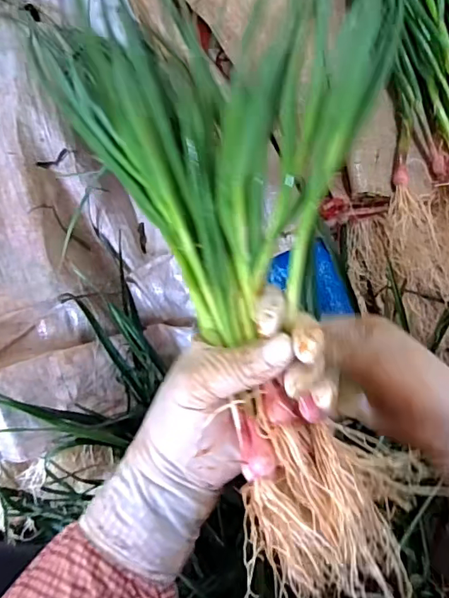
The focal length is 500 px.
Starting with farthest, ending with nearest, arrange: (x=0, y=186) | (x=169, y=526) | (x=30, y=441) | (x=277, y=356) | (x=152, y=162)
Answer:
(x=0, y=186), (x=30, y=441), (x=152, y=162), (x=169, y=526), (x=277, y=356)

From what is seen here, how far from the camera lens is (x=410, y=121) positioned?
1.503ft

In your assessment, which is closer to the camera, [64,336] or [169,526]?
[169,526]

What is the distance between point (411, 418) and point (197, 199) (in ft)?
0.647

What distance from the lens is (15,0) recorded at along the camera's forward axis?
0.633 m

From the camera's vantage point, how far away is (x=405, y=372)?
0.316m

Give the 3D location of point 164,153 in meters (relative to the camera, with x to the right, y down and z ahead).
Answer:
(-0.039, -0.097, 0.333)

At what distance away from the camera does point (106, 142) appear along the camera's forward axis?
0.388 metres

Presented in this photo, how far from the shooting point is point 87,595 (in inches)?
11.02

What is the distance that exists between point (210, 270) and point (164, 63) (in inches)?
11.57

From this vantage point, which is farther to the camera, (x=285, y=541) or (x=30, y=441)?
(x=30, y=441)

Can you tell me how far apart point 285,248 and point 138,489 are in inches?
8.93

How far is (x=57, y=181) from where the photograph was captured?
0.538 metres

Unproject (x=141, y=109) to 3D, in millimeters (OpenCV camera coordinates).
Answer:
(-58, -135, 355)

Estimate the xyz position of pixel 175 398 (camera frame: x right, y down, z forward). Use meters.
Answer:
(-0.025, 0.053, 0.276)

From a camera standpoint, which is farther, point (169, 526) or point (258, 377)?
point (169, 526)

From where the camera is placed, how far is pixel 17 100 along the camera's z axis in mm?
557

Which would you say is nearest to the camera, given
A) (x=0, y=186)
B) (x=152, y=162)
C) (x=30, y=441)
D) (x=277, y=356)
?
(x=277, y=356)

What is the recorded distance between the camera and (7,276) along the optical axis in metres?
0.493

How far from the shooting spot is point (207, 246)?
297 millimetres

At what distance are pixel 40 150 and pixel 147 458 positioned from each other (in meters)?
0.378

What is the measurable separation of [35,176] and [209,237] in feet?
1.009

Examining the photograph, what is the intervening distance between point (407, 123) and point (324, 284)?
7.22 inches
